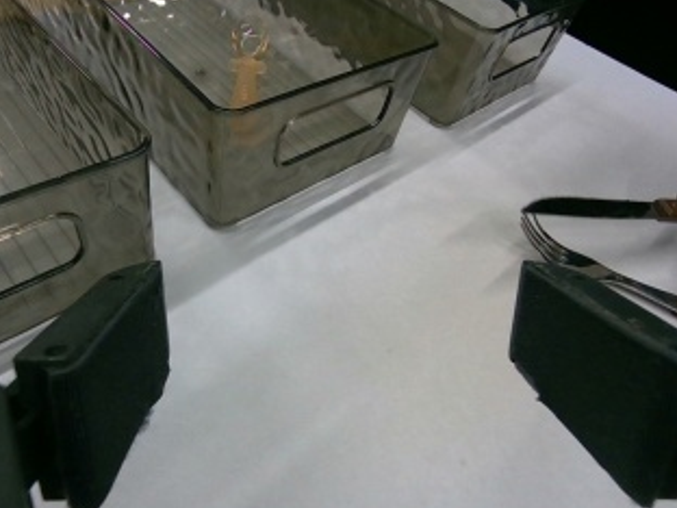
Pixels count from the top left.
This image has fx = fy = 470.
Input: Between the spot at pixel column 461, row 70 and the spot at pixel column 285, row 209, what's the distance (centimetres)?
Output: 16.0cm
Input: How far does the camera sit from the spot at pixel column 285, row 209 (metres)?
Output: Estimated at 0.270m.
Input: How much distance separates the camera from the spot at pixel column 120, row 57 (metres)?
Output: The camera is 0.236m from the spot at pixel column 120, row 57.
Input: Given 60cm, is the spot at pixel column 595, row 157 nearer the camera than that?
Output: Yes.
